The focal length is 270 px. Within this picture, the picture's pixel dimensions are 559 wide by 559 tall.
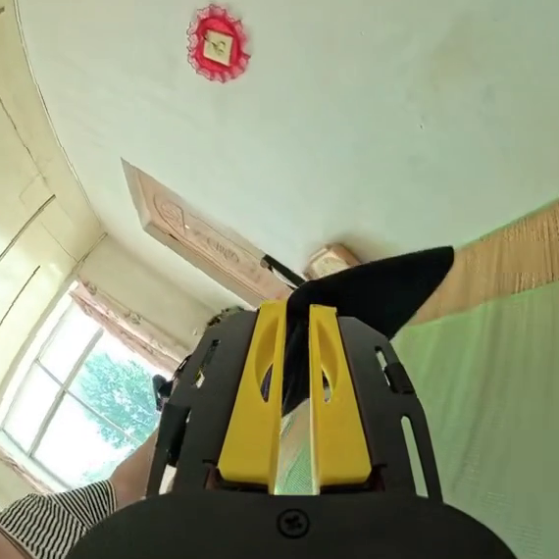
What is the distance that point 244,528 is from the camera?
3.8 centimetres

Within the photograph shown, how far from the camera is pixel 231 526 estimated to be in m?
0.038

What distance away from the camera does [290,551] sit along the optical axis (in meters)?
0.034

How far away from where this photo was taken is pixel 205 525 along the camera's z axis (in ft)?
0.126

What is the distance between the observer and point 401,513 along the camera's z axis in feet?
0.126

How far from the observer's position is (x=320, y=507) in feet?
0.137

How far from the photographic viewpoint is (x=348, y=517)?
39mm

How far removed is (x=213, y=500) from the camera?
0.141 feet

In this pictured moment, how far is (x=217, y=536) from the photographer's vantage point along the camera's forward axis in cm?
3.6

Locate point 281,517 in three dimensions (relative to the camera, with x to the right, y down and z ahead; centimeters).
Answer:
(0.0, 4.6, 4.1)
